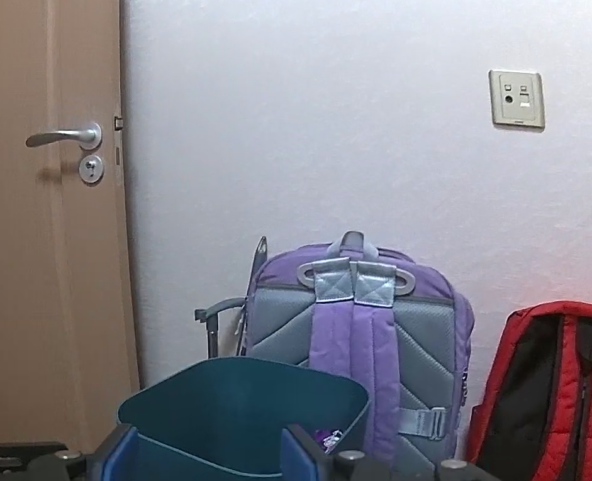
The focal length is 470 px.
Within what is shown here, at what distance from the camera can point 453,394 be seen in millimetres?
559

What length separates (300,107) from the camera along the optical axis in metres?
0.766

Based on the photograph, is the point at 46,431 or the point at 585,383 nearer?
the point at 585,383

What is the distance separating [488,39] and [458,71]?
76 mm

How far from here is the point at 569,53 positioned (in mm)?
584

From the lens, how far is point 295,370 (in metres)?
0.543

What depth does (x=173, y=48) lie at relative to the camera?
83.5cm

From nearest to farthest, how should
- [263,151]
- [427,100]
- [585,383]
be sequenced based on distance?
[585,383] < [427,100] < [263,151]

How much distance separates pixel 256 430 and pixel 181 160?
52.4 centimetres

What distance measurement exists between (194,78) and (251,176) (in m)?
0.221

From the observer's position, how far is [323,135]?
0.757 metres

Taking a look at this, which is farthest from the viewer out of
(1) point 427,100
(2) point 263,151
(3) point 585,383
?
(2) point 263,151

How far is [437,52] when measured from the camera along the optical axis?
2.190 ft

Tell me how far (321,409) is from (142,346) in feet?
1.846

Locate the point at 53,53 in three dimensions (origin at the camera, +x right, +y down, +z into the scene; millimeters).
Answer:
(-453, -394, 792)

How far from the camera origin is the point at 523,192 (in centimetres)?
64.4

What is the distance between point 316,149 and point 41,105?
0.544m

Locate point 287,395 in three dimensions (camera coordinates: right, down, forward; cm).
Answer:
(-0.7, 18.7, 54.7)

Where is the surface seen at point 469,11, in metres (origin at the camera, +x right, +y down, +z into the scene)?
(0.280, -0.363, 0.636)

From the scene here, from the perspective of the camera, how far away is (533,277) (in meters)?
0.649

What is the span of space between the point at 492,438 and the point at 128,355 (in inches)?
26.63

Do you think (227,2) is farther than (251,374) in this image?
Yes
